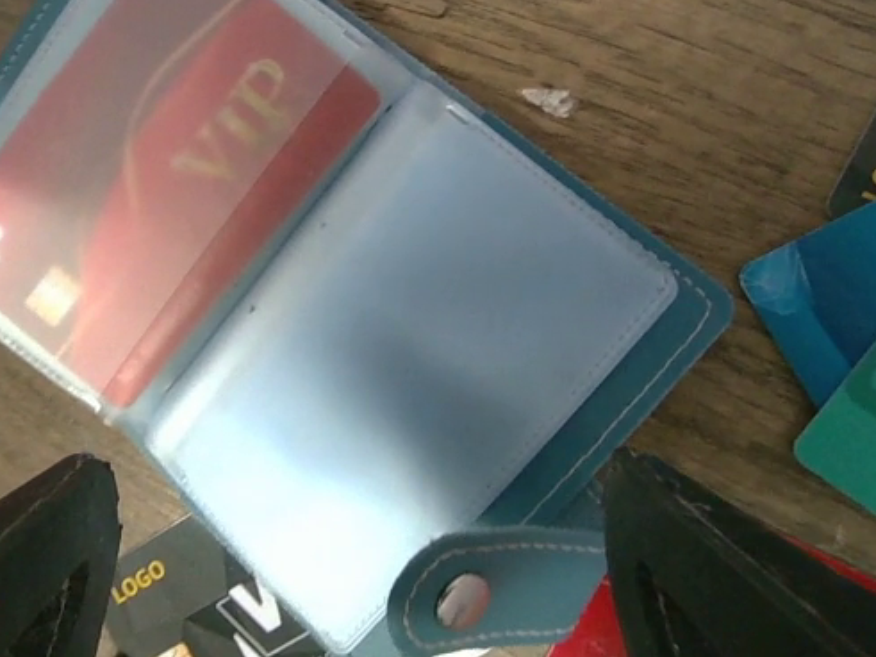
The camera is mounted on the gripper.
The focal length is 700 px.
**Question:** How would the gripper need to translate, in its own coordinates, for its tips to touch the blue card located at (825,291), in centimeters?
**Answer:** Right: 8.2 cm; up: 1.3 cm; forward: 3.6 cm

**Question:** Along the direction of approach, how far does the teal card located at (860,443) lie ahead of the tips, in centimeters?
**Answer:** Approximately 2.3 cm

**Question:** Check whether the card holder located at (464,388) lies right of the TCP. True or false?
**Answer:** True

